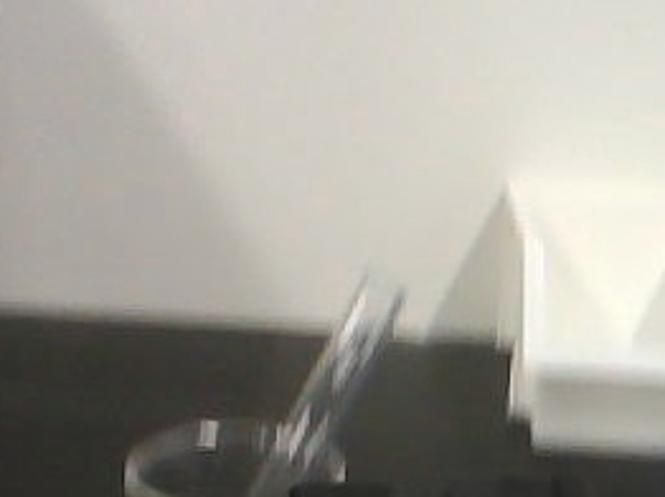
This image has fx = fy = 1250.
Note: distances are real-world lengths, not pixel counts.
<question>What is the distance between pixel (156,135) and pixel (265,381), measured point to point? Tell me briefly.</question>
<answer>The distance of pixel (156,135) from pixel (265,381) is about 214 millimetres.</answer>
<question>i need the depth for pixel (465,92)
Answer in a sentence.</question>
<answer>The distance from the camera to pixel (465,92) comes out to 900 millimetres.</answer>
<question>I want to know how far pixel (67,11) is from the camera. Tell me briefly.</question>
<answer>The distance between the lens and pixel (67,11) is 907 millimetres.</answer>
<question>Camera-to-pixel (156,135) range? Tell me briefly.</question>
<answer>The camera sees pixel (156,135) at a depth of 923 millimetres.</answer>
